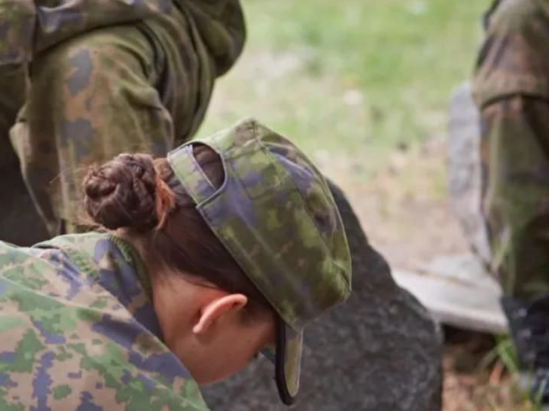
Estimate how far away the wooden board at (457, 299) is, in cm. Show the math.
Edge pixels: (394, 270), (507, 332)
Actual span: about 39.3 cm
Span in the image = sqrt((507 - 394)^2 + (332 - 270)^2) = 129 px
Focal length: about 3600 px
Depth = focal length * actual span / span in the image = 3600 * 39.3 / 129 = 1096.7 cm
